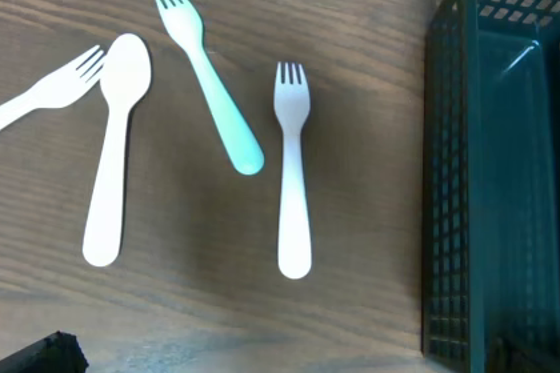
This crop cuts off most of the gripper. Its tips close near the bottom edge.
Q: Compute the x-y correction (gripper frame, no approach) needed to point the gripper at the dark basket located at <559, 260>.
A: You'd move 20 centimeters right and 10 centimeters down.
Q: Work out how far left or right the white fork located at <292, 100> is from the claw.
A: 1 centimeter right.
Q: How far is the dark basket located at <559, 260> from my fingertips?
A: 30 centimeters.
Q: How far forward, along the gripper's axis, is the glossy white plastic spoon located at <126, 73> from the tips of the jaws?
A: 24 centimeters.
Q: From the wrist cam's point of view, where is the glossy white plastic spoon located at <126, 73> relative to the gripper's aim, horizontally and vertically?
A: 11 centimeters left / 2 centimeters up.
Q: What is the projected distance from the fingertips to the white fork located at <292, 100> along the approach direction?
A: 25 centimeters.
